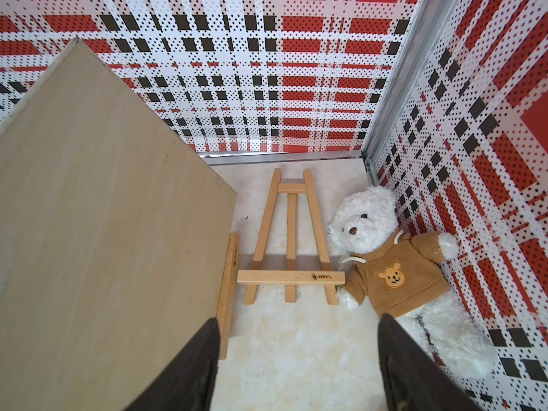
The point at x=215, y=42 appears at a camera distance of 42 centimetres.
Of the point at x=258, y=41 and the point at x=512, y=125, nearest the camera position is the point at x=512, y=125.
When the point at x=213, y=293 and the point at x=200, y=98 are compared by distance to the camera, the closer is the point at x=213, y=293.
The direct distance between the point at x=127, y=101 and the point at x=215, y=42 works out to 21 centimetres.
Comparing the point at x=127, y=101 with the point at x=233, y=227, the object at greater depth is the point at x=233, y=227.
